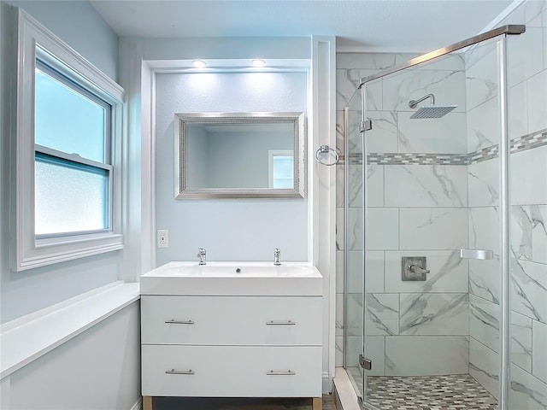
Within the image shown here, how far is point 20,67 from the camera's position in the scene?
1259 mm

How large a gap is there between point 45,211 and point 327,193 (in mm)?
1543

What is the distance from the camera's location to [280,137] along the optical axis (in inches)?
86.0

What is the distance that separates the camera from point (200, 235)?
2.20m

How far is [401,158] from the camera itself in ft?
5.82

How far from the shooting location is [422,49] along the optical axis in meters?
2.22

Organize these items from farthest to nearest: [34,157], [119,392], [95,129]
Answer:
[95,129] > [119,392] > [34,157]

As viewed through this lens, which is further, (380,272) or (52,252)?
(380,272)

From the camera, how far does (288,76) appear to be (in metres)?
2.21

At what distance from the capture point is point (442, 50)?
156 cm

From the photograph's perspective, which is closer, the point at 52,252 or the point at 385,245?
the point at 52,252

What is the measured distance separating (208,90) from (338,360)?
207cm

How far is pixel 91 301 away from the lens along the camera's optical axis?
1639mm

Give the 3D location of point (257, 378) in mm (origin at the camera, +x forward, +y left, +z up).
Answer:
(1721, 85, -939)

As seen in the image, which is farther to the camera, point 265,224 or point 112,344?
point 265,224

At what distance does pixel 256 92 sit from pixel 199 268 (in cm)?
125

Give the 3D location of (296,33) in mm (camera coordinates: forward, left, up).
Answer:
(2035, -145, 1095)

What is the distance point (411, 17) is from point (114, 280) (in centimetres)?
240

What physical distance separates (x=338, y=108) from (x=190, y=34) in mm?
1092

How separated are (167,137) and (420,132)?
1615 mm

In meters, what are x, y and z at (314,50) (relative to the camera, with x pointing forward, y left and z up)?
(2.06, -0.26, 1.00)

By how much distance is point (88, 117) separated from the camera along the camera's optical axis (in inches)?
71.8

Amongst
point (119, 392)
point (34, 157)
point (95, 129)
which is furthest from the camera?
point (95, 129)
